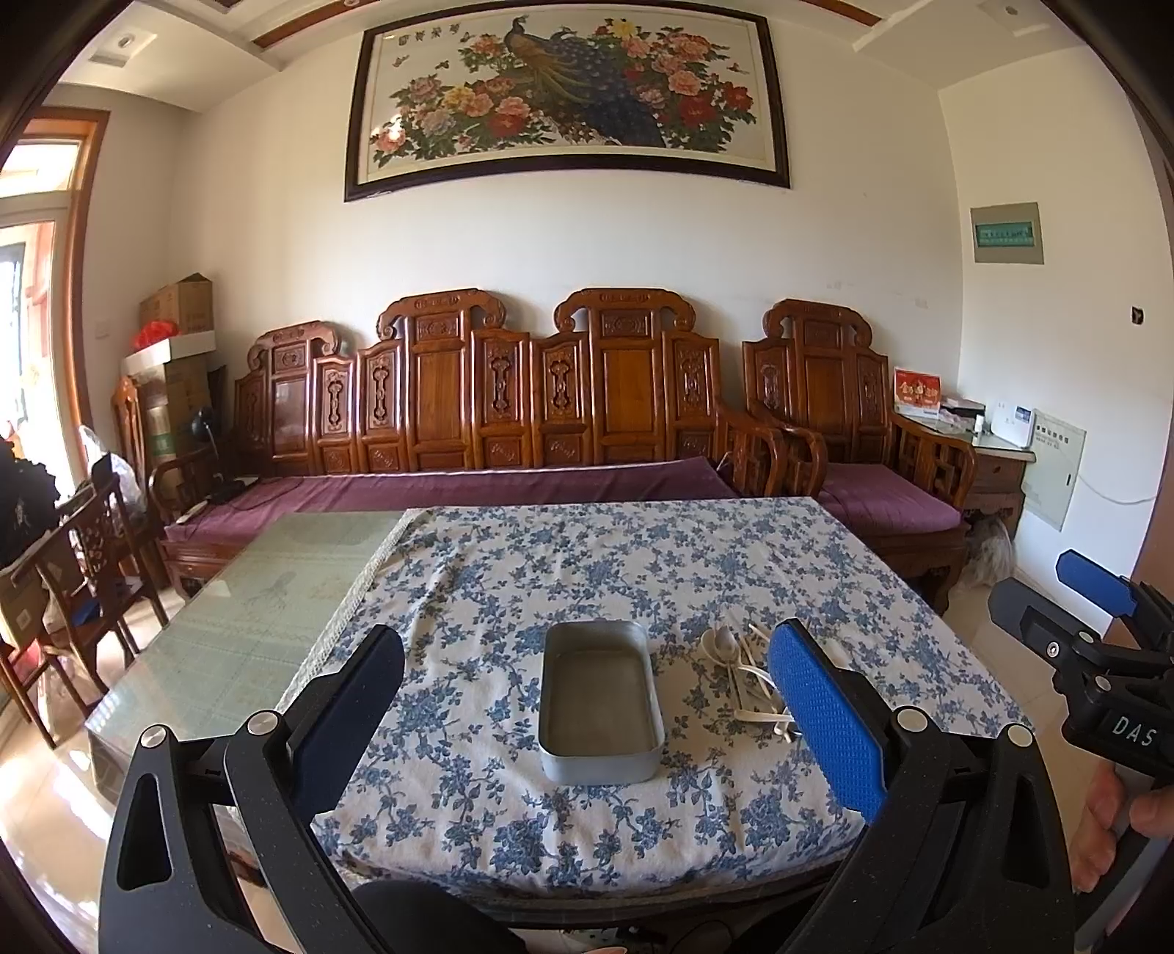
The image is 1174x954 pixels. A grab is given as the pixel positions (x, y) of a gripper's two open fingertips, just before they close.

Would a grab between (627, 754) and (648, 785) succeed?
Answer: Yes

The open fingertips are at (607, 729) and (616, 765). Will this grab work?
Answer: No

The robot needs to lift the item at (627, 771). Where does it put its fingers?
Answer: [[617, 753], [628, 792]]

